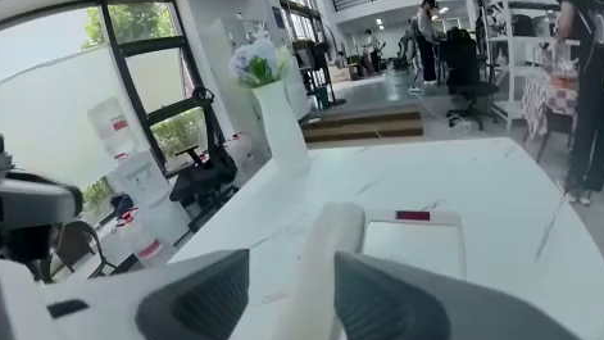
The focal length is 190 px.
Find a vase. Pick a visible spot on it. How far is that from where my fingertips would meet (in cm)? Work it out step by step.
Where the fingertips would meet: pixel (281, 251), depth ≈ 10.7 cm
Vase: pixel (286, 143), depth ≈ 47.4 cm
Ahead = object depth - fingertip depth = 47.4 - 10.7 = 36.7 cm
Right of the fingertips ≈ -1.1 cm
Down from the fingertips ≈ -9.7 cm
Straight-line distance = sqrt(ahead^2 + right^2 + down^2) = sqrt(36.7^2 + (-1.1)^2 + (-9.7)^2) = 38.0 cm
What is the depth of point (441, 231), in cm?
16.7
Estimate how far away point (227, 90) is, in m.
2.256
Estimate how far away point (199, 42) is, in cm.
208.2
